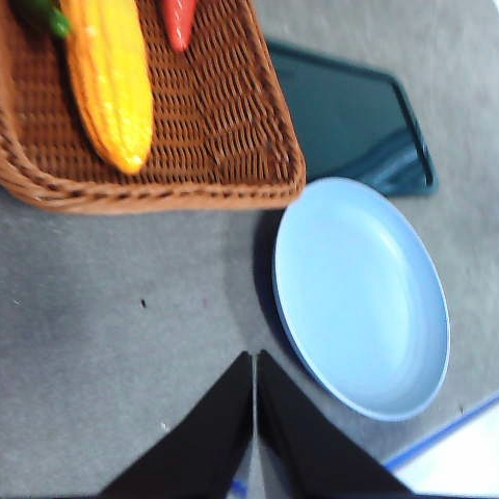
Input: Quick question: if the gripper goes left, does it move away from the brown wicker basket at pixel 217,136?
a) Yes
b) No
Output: b
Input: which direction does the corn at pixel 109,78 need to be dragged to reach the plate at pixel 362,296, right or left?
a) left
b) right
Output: b
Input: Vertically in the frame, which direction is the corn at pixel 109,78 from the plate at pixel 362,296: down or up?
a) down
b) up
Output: b
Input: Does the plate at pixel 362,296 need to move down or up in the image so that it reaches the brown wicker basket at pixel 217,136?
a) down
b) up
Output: b
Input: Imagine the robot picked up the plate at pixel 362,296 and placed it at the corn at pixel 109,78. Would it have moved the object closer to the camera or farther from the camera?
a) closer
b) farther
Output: a
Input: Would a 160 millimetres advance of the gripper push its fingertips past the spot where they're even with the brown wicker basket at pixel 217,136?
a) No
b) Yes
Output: a
